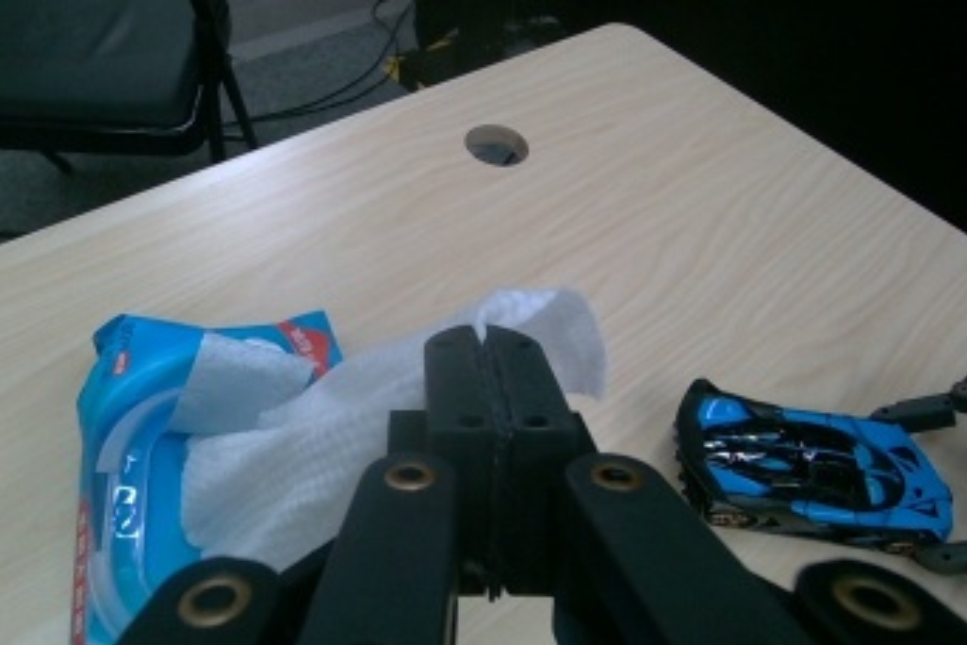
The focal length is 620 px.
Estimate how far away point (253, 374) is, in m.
0.21
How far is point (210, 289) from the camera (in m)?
0.36
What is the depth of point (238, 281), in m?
0.36
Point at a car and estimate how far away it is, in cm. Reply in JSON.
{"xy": [795, 473], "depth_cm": 29.9}
